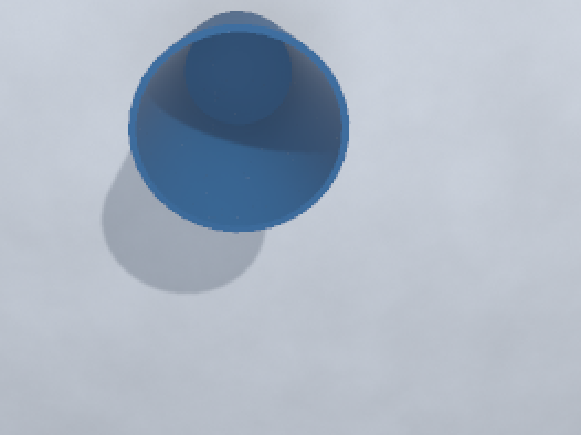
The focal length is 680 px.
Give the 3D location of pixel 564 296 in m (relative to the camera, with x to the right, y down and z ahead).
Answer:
(0.171, 0.050, 0.436)

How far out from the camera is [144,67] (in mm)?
347

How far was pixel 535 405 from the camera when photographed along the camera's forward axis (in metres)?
0.48

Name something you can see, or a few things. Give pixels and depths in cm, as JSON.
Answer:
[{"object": "cup", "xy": [239, 124], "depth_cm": 36.1}]

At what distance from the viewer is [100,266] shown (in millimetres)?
401

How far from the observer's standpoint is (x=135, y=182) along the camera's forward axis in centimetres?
37.7

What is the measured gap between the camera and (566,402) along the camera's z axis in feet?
1.57

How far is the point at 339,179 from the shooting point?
1.267 feet

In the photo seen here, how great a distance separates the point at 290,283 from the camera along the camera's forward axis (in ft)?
1.37

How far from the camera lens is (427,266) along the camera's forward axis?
0.42 meters
